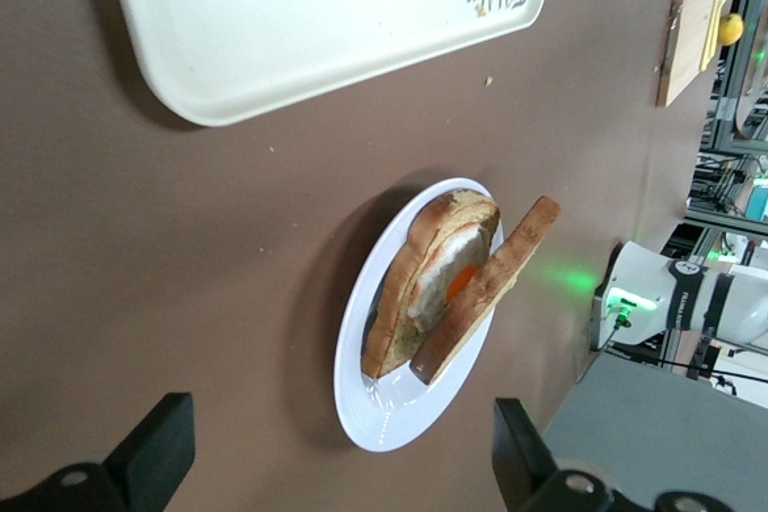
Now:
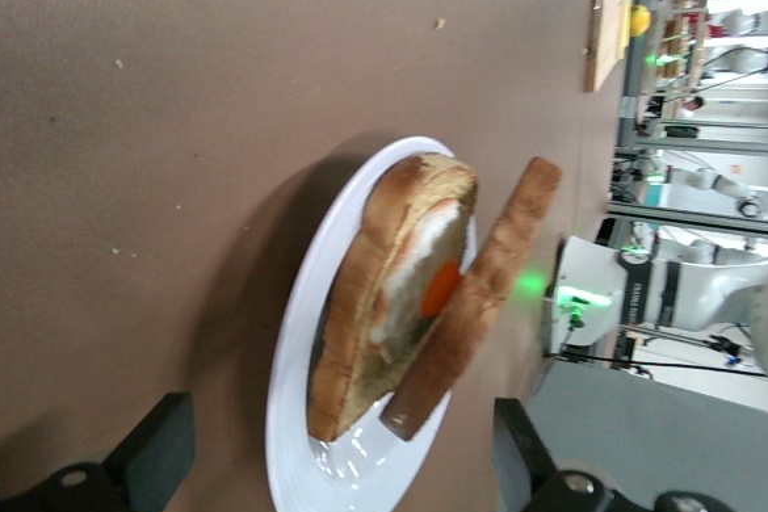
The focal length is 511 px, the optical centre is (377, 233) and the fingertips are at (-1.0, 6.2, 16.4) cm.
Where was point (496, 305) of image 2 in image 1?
[486, 301]
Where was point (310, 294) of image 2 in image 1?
[369, 281]
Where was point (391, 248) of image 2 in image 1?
[425, 256]
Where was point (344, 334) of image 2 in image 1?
[390, 308]
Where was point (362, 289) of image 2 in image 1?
[404, 281]
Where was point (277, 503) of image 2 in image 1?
[338, 406]
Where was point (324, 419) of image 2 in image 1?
[373, 363]
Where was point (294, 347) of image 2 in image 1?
[356, 314]
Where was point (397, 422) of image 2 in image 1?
[418, 369]
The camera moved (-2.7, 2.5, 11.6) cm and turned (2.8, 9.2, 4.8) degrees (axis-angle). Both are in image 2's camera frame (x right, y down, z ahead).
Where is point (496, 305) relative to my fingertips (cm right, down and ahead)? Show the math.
In image 1: (486, 301)
Lens distortion: small
Without the rotation = (486, 301) rotated by (-2.8, -9.2, -4.8) degrees = (409, 319)
Parallax in x = 409 - 496 = -87 px
Pixels from centre = 409 - 377 = 32 px
Depth = (focal length · move right - pixels from centre · move ahead) / parallax = (511 · (-2.7) - 32 · 11.6) / (-87) = (-1379.7 - 371.2) / (-87) = -1750.9 / (-87) = 20.1 cm
Right of the camera = (x - centre x) · depth / focal length = (496 - 377) · 20.1 / 511 = 4.7 cm
Down from the camera = (y - centre y) · depth / focal length = (305 - 233) · 20.1 / 511 = 2.8 cm
Offset = (right, down, depth) - fingertips = (4.7, 2.8, 20.1) - (-1.0, 6.2, 16.4) = (5.7, -3.4, 3.7) cm
Between the fingers? no
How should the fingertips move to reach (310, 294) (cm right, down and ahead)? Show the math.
In image 1: (369, 281)
Lens distortion: small
Without the rotation = (369, 281) rotated by (-2.8, -9.2, -4.8) degrees = (291, 311)
Parallax in x = 291 - 310 = -19 px
Pixels from centre = 291 - 377 = -86 px
Depth = (focal length · move right - pixels from centre · move ahead) / parallax = (511 · (-2.7) - (-86) · 11.6) / (-19) = (-1379.7 - (-997.6)) / (-19) = -382.1 / (-19) = 20.1 cm
Right of the camera = (x - centre x) · depth / focal length = (310 - 377) · 20.1 / 511 = -2.6 cm
Down from the camera = (y - centre y) · depth / focal length = (294 - 233) · 20.1 / 511 = 2.4 cm
Offset = (right, down, depth) - fingertips = (-2.6, 2.4, 20.1) - (-1.0, 6.2, 16.4) = (-1.6, -3.8, 3.7) cm
Between the fingers? no
